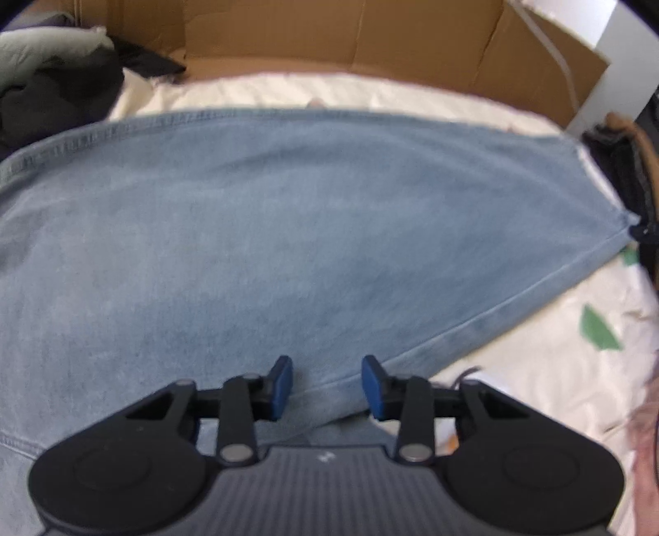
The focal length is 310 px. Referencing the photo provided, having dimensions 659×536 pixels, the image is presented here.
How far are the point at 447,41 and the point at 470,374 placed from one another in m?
0.482

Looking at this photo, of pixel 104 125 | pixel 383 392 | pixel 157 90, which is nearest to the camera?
pixel 383 392

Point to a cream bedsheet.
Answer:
(535,371)

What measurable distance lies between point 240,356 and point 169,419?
4.30 inches

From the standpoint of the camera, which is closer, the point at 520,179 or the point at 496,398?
the point at 496,398

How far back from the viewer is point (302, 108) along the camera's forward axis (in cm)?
26.3

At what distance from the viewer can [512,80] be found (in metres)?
0.352

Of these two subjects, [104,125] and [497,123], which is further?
[497,123]

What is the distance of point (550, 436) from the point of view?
2.15 inches

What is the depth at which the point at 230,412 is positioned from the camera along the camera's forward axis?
0.077 meters

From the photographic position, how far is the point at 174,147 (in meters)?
0.221

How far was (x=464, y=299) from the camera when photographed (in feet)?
0.696

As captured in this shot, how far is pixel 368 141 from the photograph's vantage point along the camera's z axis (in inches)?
10.77

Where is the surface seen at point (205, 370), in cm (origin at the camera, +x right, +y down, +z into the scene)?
(-7.5, 5.0, 17.0)

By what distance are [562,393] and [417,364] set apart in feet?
0.488

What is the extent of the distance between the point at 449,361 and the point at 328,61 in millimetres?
487

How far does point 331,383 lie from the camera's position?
6.70 inches

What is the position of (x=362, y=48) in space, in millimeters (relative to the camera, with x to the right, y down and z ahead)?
(57, -388, 377)
